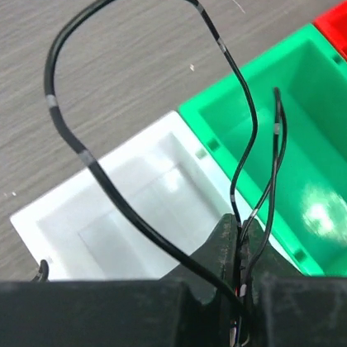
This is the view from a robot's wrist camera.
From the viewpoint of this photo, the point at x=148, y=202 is 0.30 metres away.
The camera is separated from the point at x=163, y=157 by 0.27 metres.
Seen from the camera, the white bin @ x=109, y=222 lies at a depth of 0.30 metres.
